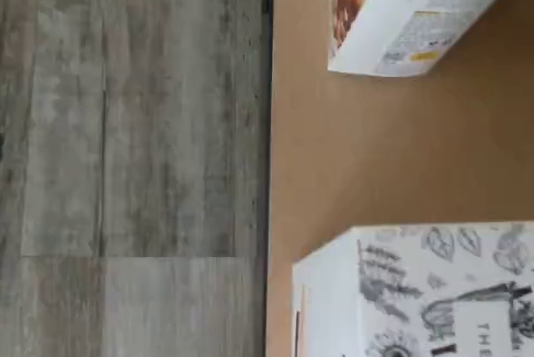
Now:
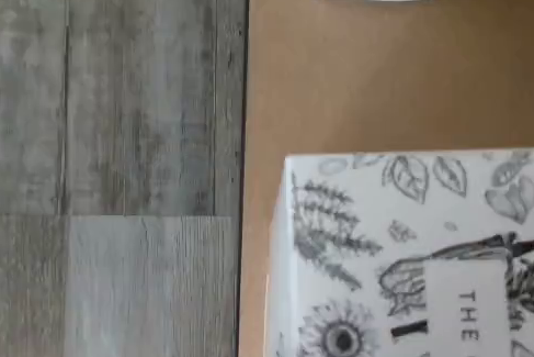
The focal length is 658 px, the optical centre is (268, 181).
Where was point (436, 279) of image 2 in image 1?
[461, 315]
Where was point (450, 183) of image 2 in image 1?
[469, 247]
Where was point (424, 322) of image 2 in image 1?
[454, 345]
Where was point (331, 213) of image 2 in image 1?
[386, 268]
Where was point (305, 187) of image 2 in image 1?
[367, 249]
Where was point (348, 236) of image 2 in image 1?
[398, 285]
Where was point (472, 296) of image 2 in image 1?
[486, 326]
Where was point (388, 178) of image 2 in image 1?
[426, 243]
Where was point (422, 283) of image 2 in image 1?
[452, 318]
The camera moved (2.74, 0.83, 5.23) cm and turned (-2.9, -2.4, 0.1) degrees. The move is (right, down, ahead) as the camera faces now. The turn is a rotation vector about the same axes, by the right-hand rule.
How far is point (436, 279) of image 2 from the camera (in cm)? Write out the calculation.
Match in image 1: (461, 315)
Lens distortion: small
With the camera's turn undone = (461, 315) rotated by (2.9, 2.4, -0.1) degrees = (490, 282)
Disparity in x = 490 - 436 = 54 px
Pixels from centre = 490 - 268 = 222 px
Depth = (focal length * move right - pixels from centre * move ahead) / disparity = (658 * 2.74 - 222 * 5.23) / 54 = (1802.92 - 1161.06) / 54 = 641.86 / 54 = 11.9 cm
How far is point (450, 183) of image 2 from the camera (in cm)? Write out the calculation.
Match in image 1: (469, 247)
Lens distortion: small
With the camera's turn undone = (469, 247) rotated by (2.9, 2.4, -0.1) degrees = (499, 214)
Disparity in x = 499 - 450 = 49 px
Pixels from centre = 499 - 268 = 231 px
Depth = (focal length * move right - pixels from centre * move ahead) / disparity = (658 * 2.74 - 231 * 5.23) / 49 = (1802.92 - 1208.13) / 49 = 594.79 / 49 = 12.1 cm
